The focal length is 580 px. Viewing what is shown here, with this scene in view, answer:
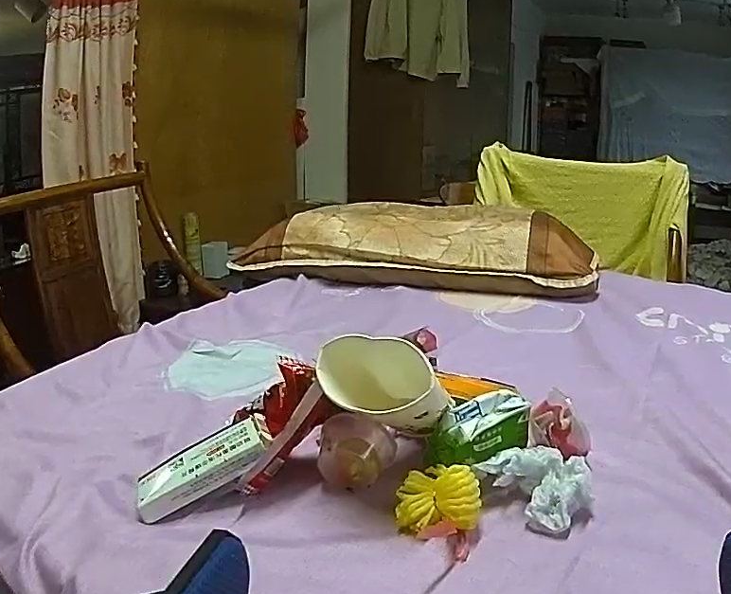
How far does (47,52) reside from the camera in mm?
1720

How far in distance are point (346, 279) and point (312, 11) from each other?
2.377 m

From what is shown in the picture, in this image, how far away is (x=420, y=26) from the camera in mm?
2467

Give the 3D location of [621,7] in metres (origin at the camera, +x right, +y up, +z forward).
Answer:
(2.076, 2.635, 4.325)

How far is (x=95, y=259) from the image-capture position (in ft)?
4.176

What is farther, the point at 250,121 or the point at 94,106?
the point at 250,121

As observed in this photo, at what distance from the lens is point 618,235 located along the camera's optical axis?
1.443 metres

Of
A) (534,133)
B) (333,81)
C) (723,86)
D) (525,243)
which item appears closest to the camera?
(525,243)

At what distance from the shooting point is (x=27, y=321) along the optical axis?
320.7cm

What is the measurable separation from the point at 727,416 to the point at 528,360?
226mm

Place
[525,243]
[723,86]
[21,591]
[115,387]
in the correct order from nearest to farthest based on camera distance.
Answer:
[21,591] < [115,387] < [525,243] < [723,86]

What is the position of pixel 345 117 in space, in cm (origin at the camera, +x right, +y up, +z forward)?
(-12.7, 89.8, 285.0)

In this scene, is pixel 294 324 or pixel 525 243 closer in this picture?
pixel 294 324

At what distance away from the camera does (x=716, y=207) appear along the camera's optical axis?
416.7 cm

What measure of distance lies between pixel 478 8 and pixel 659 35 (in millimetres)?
2569

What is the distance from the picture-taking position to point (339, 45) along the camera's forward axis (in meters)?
2.765

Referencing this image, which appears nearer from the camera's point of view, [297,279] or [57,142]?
[297,279]

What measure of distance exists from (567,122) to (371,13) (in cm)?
327.4

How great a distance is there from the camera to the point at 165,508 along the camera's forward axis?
14.17 inches

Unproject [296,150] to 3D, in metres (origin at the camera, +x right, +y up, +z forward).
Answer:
(-0.377, 0.767, 2.990)

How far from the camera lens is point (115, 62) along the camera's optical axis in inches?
76.07

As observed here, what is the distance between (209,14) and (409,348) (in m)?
2.436

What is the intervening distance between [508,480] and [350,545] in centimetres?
11.2
